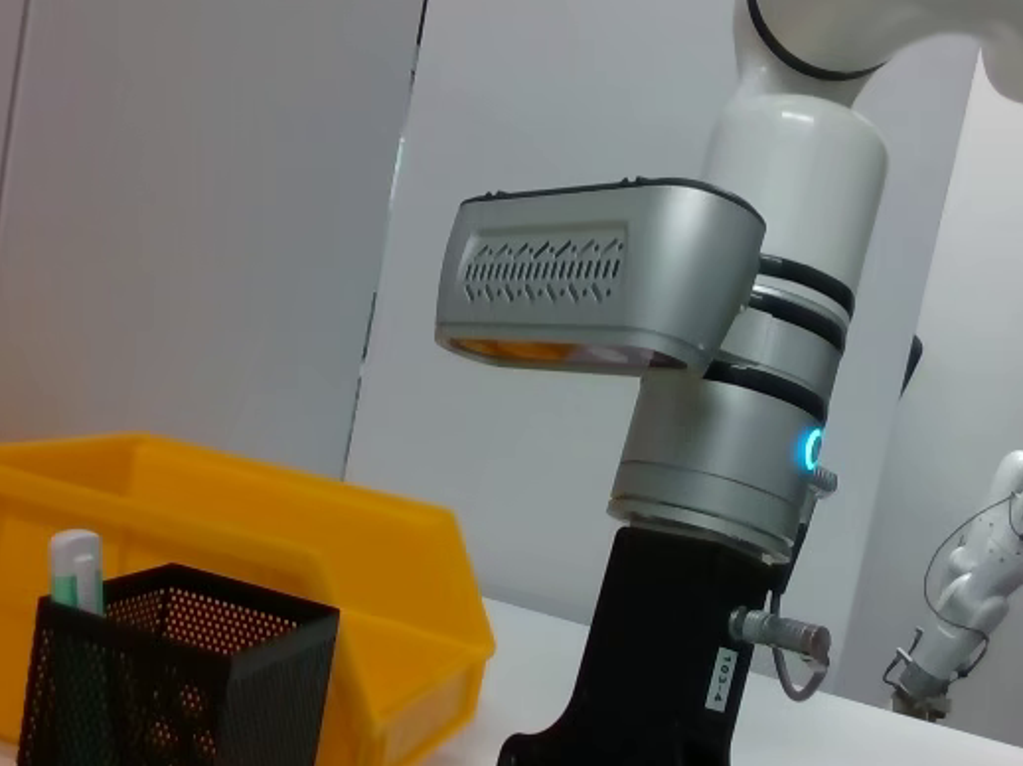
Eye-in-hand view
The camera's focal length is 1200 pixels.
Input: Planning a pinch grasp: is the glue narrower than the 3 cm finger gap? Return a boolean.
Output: true
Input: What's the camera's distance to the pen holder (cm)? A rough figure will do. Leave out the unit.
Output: 36
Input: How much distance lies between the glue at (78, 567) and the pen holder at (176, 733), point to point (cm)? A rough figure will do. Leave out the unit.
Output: 6
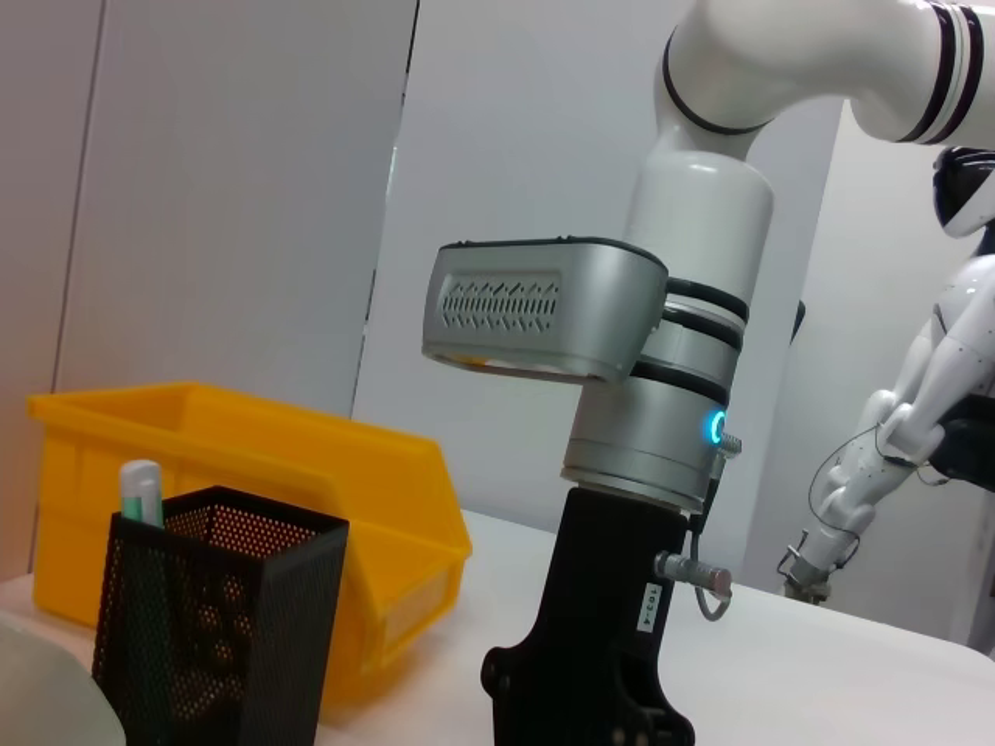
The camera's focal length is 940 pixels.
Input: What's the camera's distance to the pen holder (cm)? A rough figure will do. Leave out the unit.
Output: 36
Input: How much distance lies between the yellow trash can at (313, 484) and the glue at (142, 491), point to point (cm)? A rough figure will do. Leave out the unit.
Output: 9
